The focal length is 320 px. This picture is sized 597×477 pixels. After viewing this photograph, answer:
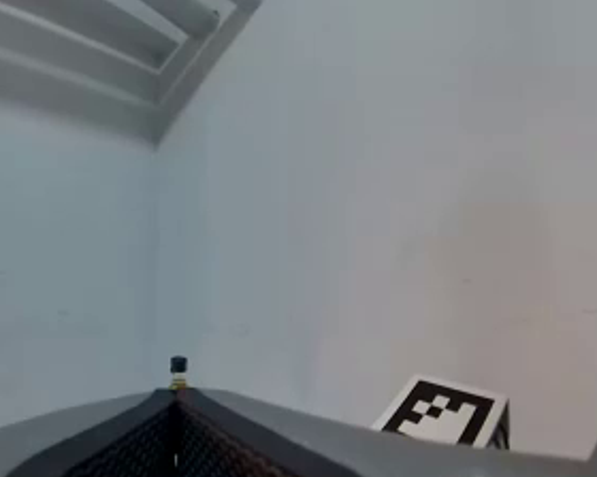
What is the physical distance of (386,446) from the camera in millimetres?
78

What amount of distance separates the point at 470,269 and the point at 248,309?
61.3 cm

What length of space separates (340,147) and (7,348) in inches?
44.07

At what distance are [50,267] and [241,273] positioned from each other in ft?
2.02

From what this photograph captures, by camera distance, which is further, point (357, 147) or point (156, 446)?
point (357, 147)

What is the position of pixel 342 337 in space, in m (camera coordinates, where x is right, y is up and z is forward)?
(0.122, -0.260, 0.869)

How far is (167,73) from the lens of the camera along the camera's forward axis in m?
1.22

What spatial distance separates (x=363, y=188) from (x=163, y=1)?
939 mm

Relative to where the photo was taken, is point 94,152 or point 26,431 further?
point 94,152

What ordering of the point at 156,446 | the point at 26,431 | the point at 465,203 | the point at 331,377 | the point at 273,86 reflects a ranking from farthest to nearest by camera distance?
the point at 273,86
the point at 331,377
the point at 465,203
the point at 156,446
the point at 26,431

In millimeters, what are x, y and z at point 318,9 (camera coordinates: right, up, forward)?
(109, 732, 948)

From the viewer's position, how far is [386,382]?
811 mm

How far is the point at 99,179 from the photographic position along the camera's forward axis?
3.151 feet

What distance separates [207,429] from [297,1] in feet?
4.08

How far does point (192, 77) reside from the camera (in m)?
1.16

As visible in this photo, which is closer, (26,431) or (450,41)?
(26,431)

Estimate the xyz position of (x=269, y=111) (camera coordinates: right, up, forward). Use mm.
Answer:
(-77, 406, 1005)

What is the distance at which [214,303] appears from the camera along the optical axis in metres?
1.04

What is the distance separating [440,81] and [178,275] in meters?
1.02

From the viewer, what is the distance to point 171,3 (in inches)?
37.00

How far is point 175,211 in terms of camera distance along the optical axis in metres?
1.14

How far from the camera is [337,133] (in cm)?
91.1

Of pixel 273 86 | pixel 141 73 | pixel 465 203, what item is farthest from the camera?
pixel 141 73
